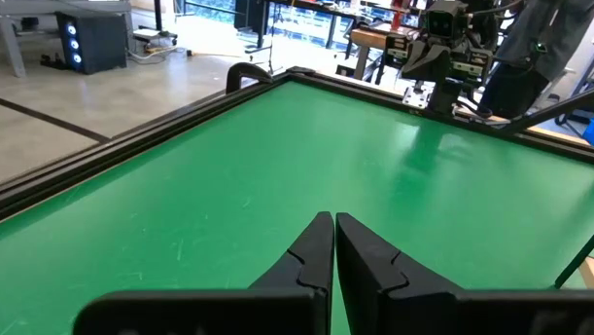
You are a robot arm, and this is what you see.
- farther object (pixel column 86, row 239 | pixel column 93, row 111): Pixel column 93, row 111.
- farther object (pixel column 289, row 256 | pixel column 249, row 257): Pixel column 249, row 257.
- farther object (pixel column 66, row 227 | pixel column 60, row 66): Pixel column 60, row 66.
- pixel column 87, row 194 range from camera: 32.0 centimetres.
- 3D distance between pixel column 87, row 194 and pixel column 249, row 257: 18.4 centimetres.
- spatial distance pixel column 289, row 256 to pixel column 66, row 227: 29.1 centimetres.
